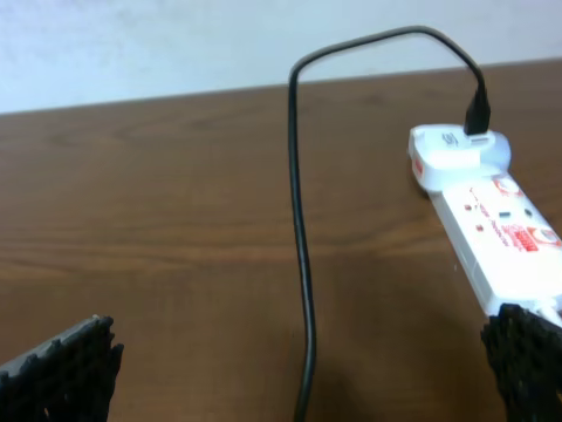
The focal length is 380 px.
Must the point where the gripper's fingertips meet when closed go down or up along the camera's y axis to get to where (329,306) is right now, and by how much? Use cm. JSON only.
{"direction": "down", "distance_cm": 3.1}

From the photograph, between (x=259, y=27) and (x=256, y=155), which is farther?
(x=259, y=27)

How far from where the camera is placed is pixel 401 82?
20.67 inches

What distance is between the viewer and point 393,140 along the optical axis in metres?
0.412

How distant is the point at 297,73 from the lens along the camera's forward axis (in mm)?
544

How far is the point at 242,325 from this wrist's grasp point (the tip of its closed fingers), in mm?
170

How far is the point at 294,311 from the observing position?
26.1cm

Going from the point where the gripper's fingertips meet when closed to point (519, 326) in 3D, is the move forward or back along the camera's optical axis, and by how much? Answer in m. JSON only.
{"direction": "back", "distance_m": 0.017}

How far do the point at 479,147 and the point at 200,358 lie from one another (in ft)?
0.824

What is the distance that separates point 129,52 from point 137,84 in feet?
0.158

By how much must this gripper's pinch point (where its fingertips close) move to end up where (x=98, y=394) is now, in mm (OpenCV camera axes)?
(-45, 9, -5)

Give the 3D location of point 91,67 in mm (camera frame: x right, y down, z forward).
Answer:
(-274, -209, 555)

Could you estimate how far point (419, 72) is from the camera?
545mm

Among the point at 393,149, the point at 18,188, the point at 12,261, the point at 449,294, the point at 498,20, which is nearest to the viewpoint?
the point at 449,294

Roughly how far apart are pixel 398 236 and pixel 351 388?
130mm

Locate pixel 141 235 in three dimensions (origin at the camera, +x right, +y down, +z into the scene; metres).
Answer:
(-0.125, 0.021, 0.343)

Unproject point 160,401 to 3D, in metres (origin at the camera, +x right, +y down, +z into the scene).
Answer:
(-0.070, 0.112, 0.224)

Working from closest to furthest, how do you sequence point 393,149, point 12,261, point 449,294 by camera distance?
1. point 449,294
2. point 12,261
3. point 393,149

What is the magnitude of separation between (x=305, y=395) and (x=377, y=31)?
476 millimetres

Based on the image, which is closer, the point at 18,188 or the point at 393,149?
the point at 393,149

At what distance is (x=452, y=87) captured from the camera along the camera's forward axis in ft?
1.631

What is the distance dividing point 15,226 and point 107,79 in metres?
0.285

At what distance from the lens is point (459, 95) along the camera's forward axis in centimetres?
47.4

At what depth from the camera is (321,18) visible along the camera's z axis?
1.662 feet

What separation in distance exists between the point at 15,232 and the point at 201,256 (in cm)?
19.8

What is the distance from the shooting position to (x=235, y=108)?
0.523m
